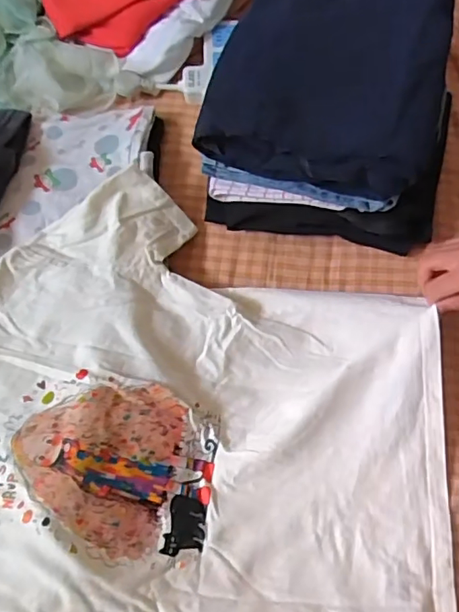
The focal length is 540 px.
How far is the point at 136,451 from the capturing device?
19.13 inches

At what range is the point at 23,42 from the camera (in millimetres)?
669

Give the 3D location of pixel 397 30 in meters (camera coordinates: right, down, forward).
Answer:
(0.165, -0.269, 0.496)

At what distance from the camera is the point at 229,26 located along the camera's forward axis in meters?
0.663

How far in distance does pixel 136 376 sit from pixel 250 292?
0.143 meters

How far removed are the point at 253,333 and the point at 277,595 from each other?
22.9 cm

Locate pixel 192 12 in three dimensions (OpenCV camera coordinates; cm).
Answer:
(-4.2, -36.3, 64.3)

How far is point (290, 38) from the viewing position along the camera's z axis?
502 millimetres

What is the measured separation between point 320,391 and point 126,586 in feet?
0.748

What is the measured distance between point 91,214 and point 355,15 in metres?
0.337

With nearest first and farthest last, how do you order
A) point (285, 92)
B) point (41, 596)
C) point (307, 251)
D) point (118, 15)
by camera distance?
1. point (41, 596)
2. point (285, 92)
3. point (307, 251)
4. point (118, 15)

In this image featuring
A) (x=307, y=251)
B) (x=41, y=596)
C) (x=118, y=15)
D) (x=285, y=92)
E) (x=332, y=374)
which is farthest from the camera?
(x=118, y=15)

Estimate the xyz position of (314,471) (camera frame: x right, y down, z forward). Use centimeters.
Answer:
(8.2, 15.2, 50.7)

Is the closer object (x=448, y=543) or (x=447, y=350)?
(x=448, y=543)

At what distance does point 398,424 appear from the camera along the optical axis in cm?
50.1

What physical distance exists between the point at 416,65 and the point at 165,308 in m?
0.335

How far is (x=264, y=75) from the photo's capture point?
48.0 cm

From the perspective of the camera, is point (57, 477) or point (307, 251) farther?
point (307, 251)

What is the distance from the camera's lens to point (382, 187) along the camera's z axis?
0.475 meters

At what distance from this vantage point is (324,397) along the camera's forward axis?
510 millimetres

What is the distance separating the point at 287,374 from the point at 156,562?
20.1 centimetres

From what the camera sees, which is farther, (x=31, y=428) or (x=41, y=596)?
(x=31, y=428)

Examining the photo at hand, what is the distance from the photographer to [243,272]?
588 millimetres
